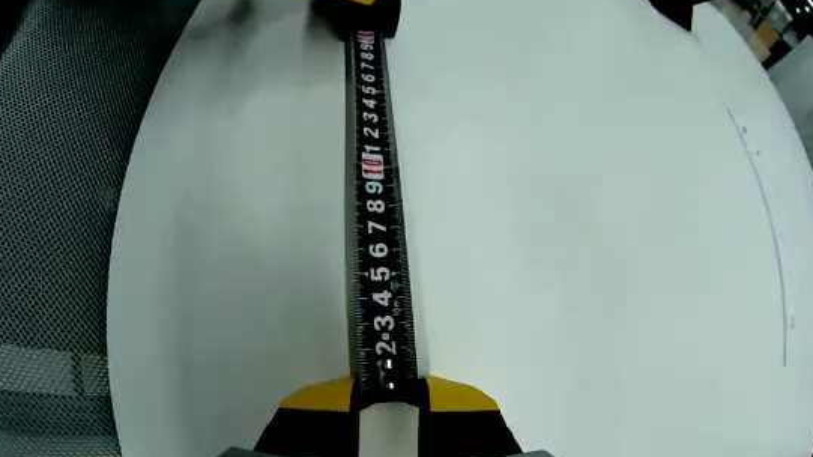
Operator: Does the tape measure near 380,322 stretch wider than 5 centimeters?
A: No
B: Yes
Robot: A
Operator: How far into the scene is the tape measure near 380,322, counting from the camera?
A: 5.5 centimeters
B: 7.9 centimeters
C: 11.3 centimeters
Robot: C
